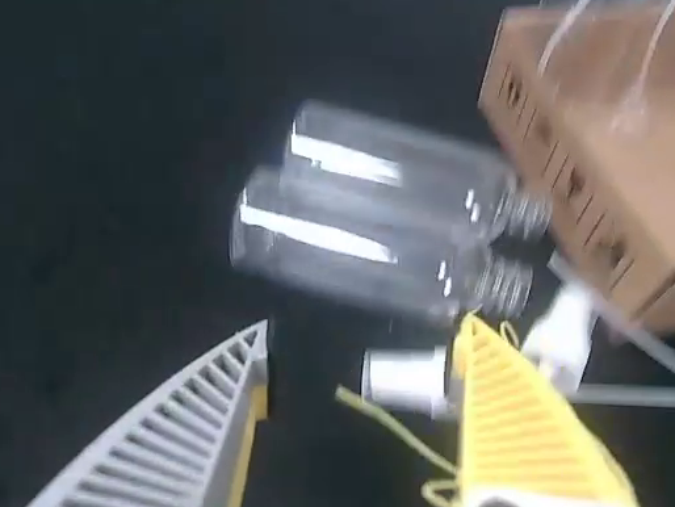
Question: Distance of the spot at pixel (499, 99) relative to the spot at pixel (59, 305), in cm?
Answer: About 22.3 centimetres.

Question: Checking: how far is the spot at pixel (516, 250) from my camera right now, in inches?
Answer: Roughly 10.3 inches.

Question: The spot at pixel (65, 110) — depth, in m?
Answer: 0.290 metres from the camera.

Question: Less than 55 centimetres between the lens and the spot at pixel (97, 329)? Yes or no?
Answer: yes

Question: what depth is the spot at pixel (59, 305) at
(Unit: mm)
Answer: Somewhere near 235 millimetres.

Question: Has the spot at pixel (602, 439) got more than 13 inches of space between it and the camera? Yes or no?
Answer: no

